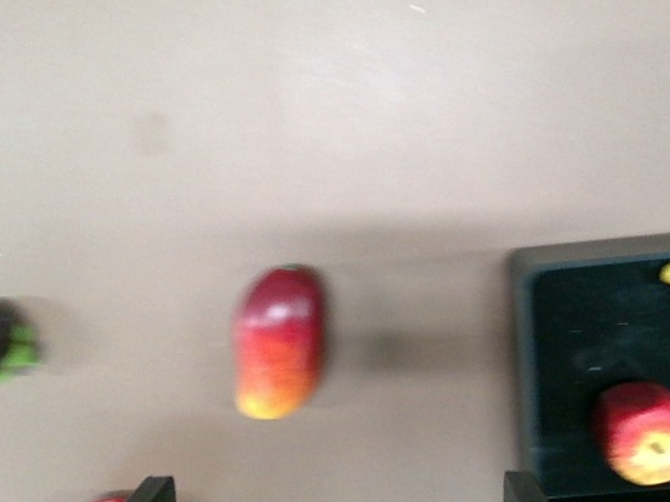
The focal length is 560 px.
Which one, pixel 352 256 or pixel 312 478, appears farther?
pixel 312 478

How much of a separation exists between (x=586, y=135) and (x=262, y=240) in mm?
255

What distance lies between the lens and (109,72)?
0.42 m

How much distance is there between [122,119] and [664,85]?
1.306 feet

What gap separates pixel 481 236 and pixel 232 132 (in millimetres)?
203

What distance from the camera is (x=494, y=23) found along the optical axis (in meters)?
0.39

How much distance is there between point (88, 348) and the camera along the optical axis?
465 millimetres

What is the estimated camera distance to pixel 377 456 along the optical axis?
459 millimetres

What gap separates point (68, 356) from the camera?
46.8 centimetres

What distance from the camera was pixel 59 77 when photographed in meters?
0.43

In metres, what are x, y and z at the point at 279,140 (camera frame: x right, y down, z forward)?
(-0.040, -0.081, 0.421)

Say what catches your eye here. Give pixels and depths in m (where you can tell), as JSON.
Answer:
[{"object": "red-yellow mango-like fruit", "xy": [278, 343], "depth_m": 0.391}, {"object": "box", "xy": [536, 358]}]

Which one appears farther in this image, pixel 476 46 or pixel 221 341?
pixel 221 341

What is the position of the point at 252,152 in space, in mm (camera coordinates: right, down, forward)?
(-61, -73, 425)

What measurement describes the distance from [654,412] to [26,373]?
19.50 inches

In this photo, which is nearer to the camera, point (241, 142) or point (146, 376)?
point (241, 142)

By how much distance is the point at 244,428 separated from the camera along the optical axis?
465 mm

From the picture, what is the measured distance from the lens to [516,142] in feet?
1.33
